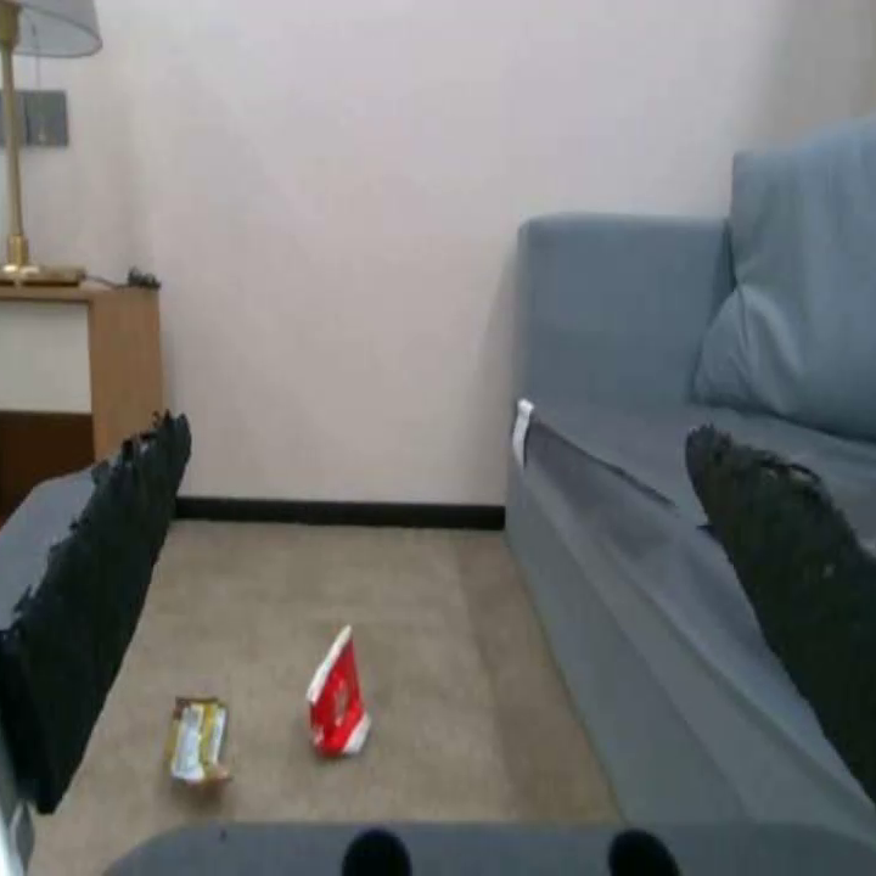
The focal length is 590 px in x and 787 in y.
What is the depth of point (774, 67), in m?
1.340
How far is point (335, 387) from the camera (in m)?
1.444
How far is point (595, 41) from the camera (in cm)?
133.5
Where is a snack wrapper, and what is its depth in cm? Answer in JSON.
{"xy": [200, 741], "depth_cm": 77.4}
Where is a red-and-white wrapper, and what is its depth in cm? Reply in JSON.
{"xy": [337, 697], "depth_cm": 80.9}
